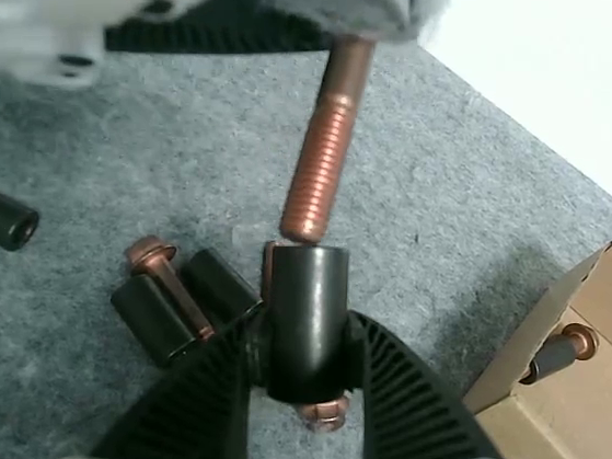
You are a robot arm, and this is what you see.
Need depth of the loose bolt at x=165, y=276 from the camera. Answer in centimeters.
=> The loose bolt at x=165, y=276 sits about 19.6 centimeters away.
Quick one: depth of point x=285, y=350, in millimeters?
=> Somewhere near 117 millimeters.
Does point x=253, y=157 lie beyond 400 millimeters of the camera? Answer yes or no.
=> no
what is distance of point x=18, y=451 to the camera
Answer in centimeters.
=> About 15.5 centimeters from the camera.
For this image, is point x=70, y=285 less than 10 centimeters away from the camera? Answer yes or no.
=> no
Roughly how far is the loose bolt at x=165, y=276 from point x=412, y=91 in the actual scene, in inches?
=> The distance is about 10.3 inches.
